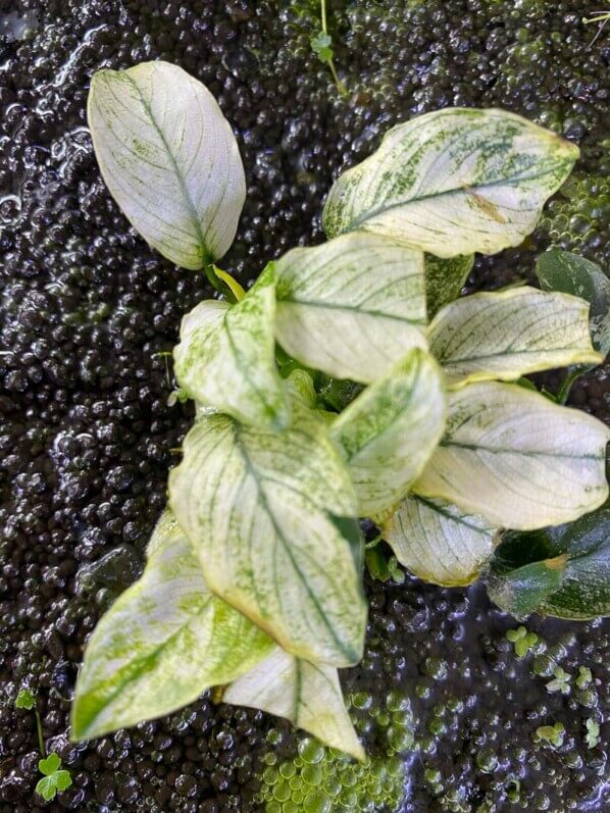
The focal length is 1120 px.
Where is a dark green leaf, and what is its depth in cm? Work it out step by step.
Pixel: (526, 586)
Edges: (493, 601), (564, 567)
Size in the image = √((564 - 493)² + (601 - 567)²) = 79 px
Physical size ≈ 1.6 cm
Depth = focal length · physical size / size in the image = 1120 · 1.6 / 79 = 22.7 cm
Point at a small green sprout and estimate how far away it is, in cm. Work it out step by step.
Pixel: (46, 763)
Edges: (23, 689), (56, 795)
Size in the image = √((56 - 23)² + (795 - 689)²) = 111 px
Physical size ≈ 2.4 cm
Depth = focal length · physical size / size in the image = 1120 · 2.4 / 111 = 24.2 cm
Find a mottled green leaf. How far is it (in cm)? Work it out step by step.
Pixel: (275, 529)
Edges: (218, 415), (343, 664)
Size in the image = √((343 - 218)² + (664 - 415)²) = 279 px
Physical size ≈ 4.7 cm
Depth = focal length · physical size / size in the image = 1120 · 4.7 / 279 = 18.9 cm
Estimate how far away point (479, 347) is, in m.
0.22
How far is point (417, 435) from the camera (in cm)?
18.5
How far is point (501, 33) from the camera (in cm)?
28.1
